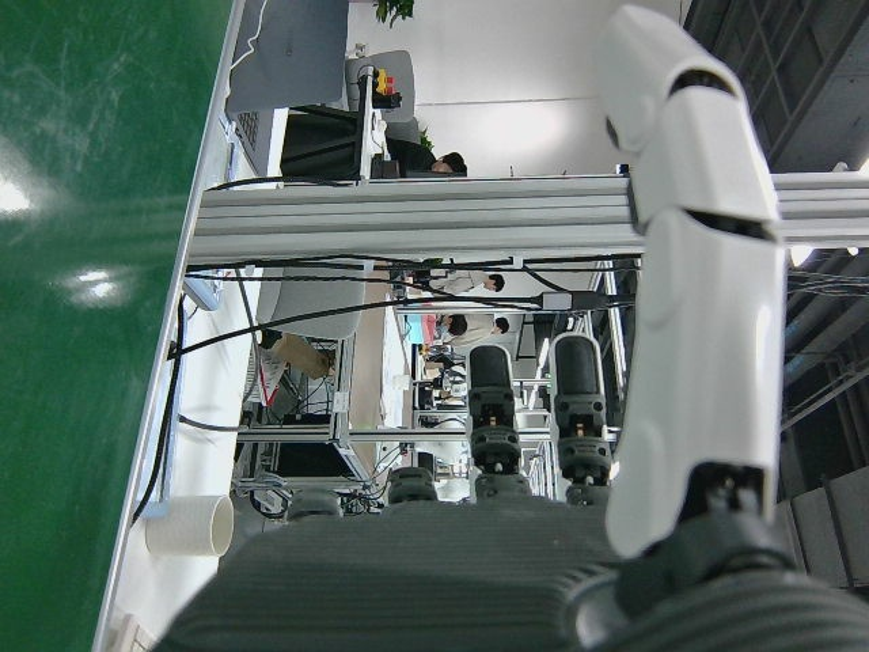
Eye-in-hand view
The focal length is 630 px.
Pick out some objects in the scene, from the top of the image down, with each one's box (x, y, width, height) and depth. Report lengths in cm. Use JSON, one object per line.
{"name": "black computer monitor", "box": [227, 0, 121, 114], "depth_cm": 118.3}
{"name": "white paper roll", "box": [145, 496, 89, 61], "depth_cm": 85.6}

